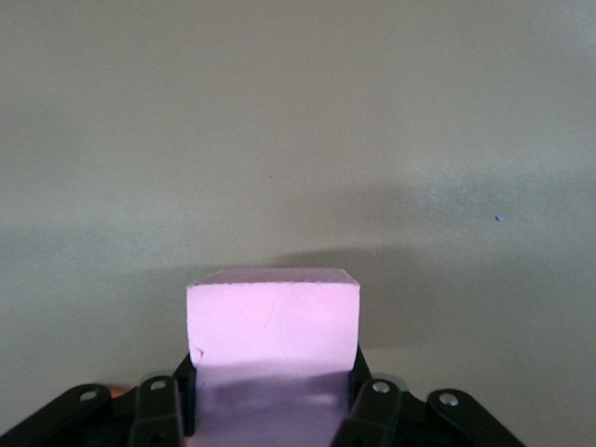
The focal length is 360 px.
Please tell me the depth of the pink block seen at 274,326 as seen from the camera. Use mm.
123
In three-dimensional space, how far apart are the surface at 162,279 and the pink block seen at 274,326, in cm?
14.3
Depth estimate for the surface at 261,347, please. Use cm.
12.4
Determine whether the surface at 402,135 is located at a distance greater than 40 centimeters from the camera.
No.
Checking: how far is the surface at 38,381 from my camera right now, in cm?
24.1
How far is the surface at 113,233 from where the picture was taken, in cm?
23.9
